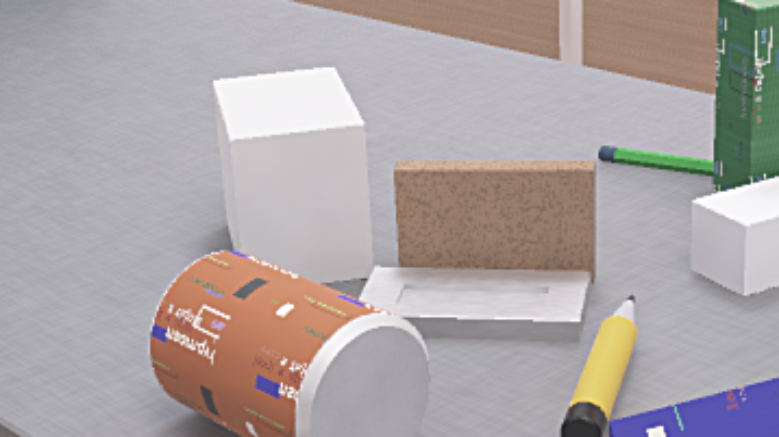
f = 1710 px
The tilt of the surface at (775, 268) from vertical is 0 deg.
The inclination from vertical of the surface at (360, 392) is 0 deg.
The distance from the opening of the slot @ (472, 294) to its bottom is 0.003 m.
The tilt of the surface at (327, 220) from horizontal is 90 deg.
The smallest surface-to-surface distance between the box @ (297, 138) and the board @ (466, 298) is 0.011 m.
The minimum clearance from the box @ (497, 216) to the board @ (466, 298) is 0.006 m.
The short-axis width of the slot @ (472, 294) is 0.024 m.
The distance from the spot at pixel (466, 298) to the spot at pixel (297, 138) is 0.119 m.
